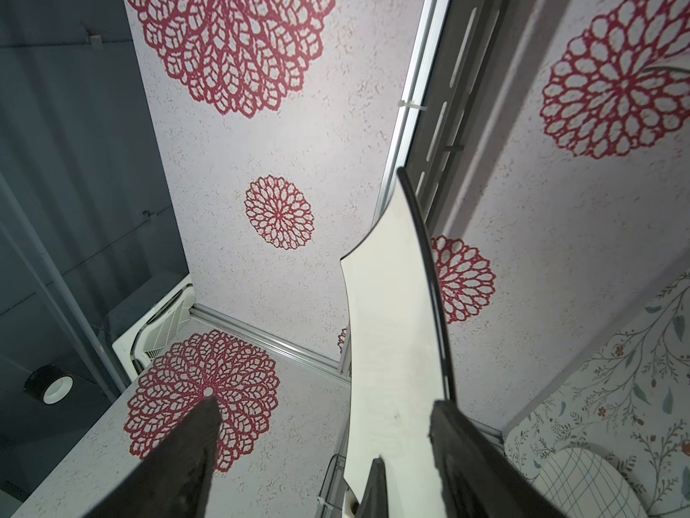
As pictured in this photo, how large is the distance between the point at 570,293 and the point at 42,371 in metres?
2.430

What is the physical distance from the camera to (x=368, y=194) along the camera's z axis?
544 mm

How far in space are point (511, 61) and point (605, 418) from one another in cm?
51.1

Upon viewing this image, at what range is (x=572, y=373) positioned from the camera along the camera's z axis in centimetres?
56.9

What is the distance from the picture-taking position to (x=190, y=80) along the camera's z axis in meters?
0.513

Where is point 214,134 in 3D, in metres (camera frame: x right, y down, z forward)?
(-0.262, -0.234, 0.560)

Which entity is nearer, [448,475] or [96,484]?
[448,475]

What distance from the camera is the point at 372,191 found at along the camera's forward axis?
540mm

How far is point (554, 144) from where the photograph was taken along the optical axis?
431mm

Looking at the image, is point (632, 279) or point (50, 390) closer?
point (632, 279)

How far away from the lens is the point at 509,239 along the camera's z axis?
52.3 cm

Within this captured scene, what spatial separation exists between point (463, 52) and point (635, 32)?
229 mm

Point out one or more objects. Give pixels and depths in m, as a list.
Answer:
- round grid plate (581, 480): 0.478 m

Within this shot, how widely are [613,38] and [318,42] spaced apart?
0.370 m

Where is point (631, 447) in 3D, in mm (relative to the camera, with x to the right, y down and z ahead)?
(385, 238, 424)

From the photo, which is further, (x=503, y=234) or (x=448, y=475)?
(x=503, y=234)

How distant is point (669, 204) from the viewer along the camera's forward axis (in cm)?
43.1

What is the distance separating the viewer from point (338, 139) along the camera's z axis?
0.505m
